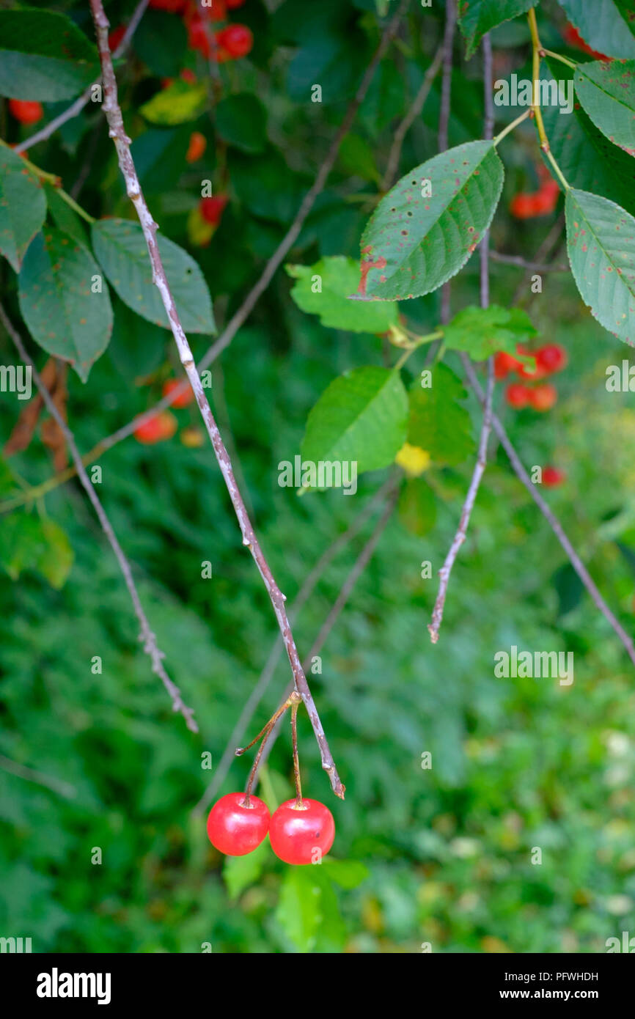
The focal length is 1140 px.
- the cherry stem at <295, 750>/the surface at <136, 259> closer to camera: cherry stem at <295, 750>
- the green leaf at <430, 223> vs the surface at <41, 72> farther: surface at <41, 72>
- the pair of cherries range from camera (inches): 14.2
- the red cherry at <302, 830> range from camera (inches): 14.1
